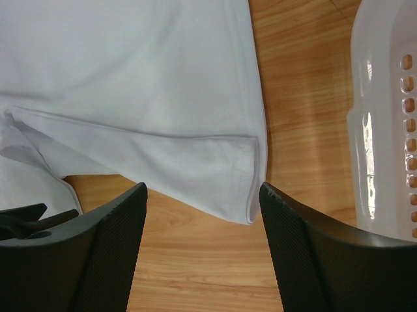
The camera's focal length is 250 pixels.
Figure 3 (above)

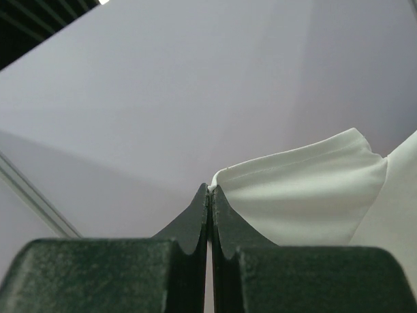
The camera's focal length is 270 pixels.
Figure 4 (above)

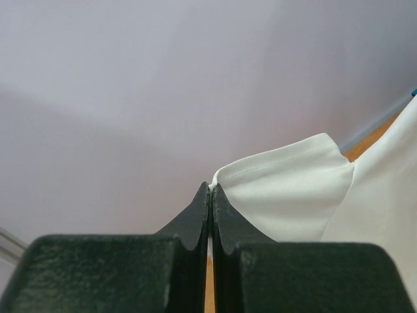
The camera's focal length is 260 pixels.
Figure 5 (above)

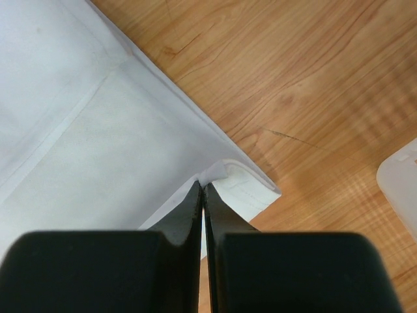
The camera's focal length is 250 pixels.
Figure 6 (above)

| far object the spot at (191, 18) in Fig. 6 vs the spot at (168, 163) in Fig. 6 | spot at (168, 163) in Fig. 6 |
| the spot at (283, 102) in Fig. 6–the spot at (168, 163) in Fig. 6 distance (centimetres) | 9.1 |
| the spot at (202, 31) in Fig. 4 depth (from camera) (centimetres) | 68.7 |
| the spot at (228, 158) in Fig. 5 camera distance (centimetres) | 63.0 |
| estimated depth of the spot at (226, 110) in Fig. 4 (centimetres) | 73.4 |
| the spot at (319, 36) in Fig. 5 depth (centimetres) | 59.8 |
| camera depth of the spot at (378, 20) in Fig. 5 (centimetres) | 64.6 |
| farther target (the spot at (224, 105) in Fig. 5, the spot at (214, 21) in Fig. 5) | spot at (224, 105) in Fig. 5 |
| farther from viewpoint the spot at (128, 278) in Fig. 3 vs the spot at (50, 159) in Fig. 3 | spot at (50, 159) in Fig. 3 |
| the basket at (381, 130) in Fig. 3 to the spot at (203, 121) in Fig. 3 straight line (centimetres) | 15.4 |
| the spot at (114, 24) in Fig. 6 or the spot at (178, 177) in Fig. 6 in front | spot at (114, 24) in Fig. 6 |
